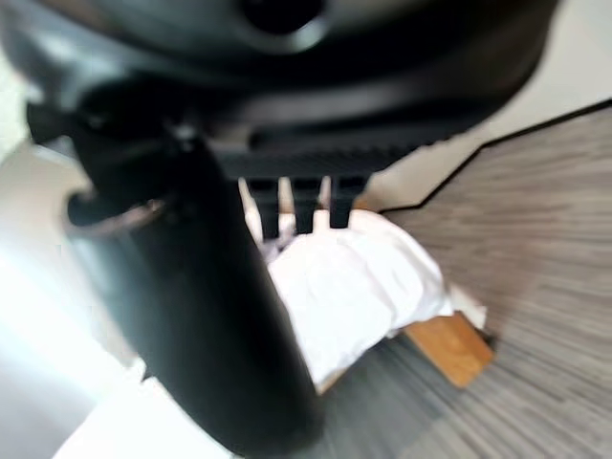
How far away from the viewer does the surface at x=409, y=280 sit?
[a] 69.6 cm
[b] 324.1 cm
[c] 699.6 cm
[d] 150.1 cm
[a] 69.6 cm
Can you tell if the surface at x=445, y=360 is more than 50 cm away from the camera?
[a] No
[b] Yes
[b] Yes
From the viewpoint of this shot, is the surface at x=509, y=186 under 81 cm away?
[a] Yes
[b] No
[b] No
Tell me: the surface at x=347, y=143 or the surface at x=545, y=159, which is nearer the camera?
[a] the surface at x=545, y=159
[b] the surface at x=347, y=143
[b] the surface at x=347, y=143
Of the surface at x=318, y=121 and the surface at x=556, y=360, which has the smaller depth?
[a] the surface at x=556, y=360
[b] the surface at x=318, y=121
[b] the surface at x=318, y=121
